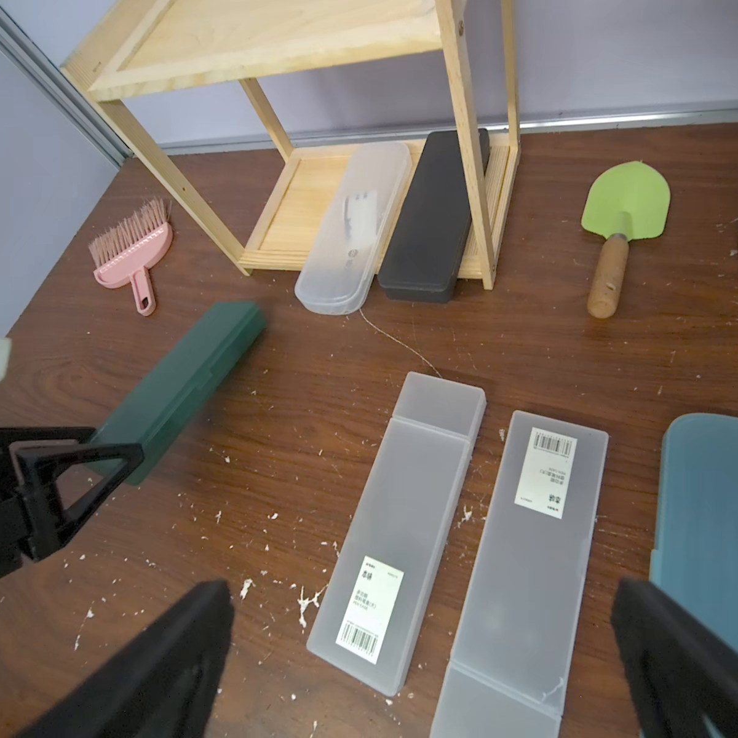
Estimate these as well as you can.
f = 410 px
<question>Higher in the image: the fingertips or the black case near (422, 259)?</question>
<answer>the black case near (422, 259)</answer>
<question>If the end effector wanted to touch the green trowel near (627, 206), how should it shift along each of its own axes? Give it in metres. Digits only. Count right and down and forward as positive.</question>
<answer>0.212, -0.041, 0.367</answer>
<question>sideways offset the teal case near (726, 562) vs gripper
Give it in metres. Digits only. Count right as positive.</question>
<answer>0.198</answer>
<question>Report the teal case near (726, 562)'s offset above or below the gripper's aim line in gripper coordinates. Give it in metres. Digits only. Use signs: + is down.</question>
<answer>0.128</answer>
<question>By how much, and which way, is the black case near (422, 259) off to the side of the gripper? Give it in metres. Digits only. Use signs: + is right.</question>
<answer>0.013</answer>
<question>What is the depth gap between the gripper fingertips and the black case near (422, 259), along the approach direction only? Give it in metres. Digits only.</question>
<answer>0.336</answer>
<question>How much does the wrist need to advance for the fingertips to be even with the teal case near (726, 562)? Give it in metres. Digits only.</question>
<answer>0.121</answer>
